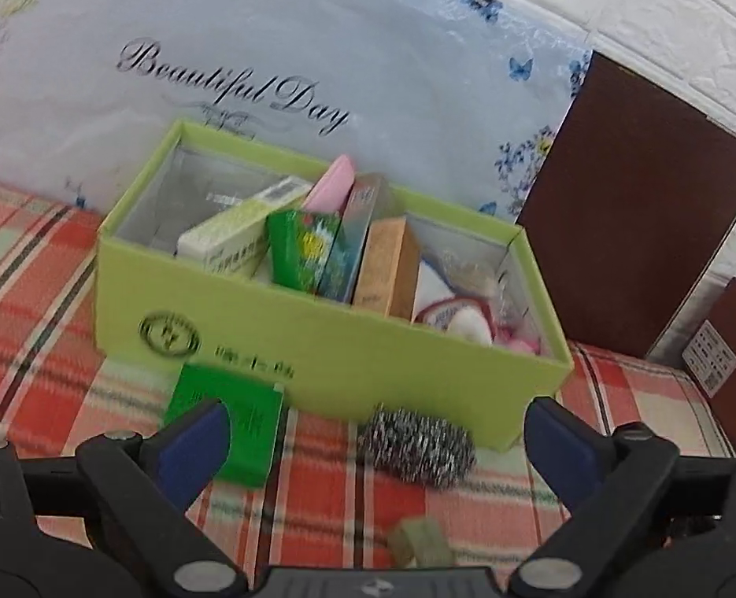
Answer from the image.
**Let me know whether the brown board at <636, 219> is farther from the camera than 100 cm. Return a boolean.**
False

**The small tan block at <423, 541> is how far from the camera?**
28.4 cm.

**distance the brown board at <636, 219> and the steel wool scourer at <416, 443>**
28.9 cm.

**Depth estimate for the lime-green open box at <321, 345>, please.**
31.5 cm.

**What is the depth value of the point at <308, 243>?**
34.4 cm.

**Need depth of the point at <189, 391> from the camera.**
30.8 cm.

